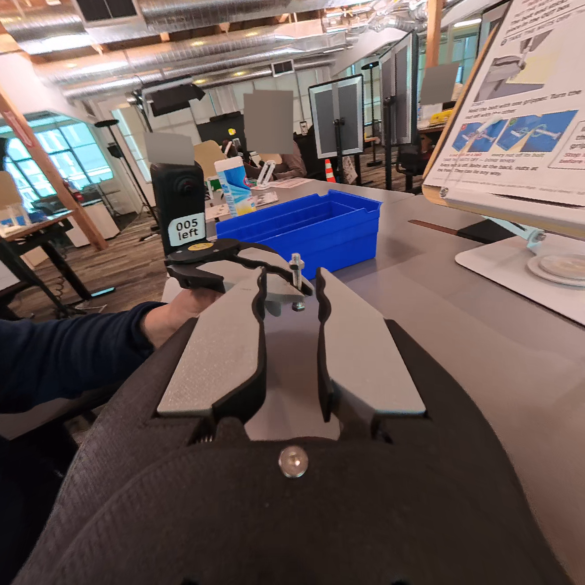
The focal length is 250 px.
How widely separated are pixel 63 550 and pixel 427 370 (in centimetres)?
8.8

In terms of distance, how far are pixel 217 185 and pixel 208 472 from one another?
2.028 m

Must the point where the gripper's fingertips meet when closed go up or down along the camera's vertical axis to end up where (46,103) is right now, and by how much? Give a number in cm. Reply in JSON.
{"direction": "up", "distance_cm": 326.3}

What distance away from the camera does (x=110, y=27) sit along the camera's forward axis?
120.44 inches

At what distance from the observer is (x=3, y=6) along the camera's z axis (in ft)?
9.495

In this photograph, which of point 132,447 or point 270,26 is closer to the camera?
point 132,447

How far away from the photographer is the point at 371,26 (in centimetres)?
494.1

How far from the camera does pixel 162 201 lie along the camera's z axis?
0.732ft

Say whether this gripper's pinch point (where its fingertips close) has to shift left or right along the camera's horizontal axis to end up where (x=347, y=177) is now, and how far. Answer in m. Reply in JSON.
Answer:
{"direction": "right", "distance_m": 0.916}

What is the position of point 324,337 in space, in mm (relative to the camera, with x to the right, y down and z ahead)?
(11, 16, 86)

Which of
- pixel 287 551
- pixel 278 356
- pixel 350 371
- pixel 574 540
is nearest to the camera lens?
pixel 287 551

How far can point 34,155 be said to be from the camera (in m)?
3.692

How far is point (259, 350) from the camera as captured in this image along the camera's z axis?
0.080m

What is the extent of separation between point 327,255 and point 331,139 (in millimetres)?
1122

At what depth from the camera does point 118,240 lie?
4.921 metres

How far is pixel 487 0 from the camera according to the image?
4.257m

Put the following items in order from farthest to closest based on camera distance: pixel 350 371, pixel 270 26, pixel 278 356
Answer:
pixel 270 26, pixel 278 356, pixel 350 371

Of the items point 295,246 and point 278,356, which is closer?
point 278,356

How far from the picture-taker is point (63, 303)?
271.4cm

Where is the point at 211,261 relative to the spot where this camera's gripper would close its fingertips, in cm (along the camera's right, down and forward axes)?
(-7.5, -1.5, 7.7)

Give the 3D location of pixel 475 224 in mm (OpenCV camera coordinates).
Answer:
(365, -135, 490)

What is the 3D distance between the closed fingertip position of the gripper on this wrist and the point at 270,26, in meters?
7.046

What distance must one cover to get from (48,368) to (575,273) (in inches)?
25.88

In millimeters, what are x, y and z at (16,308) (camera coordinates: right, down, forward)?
(-3226, 191, 2870)

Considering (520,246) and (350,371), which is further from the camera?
(520,246)

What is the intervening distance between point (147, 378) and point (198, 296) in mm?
178
